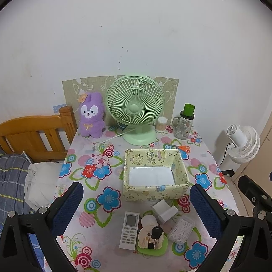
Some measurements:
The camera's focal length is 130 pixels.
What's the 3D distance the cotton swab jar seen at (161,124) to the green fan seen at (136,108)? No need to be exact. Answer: 258 mm
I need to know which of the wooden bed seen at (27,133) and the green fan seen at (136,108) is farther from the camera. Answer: The wooden bed
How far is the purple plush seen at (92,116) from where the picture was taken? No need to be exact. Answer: 586 mm
